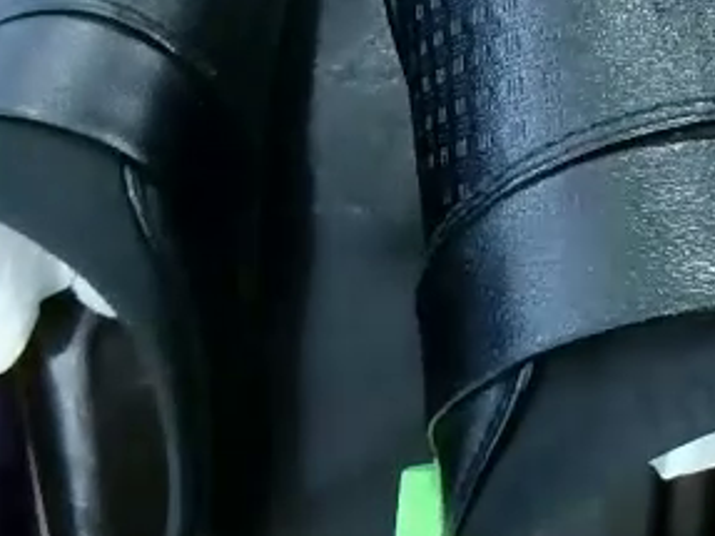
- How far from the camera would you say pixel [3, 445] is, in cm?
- 19.1 centimetres
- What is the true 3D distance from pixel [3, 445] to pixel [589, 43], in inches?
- 6.0 inches
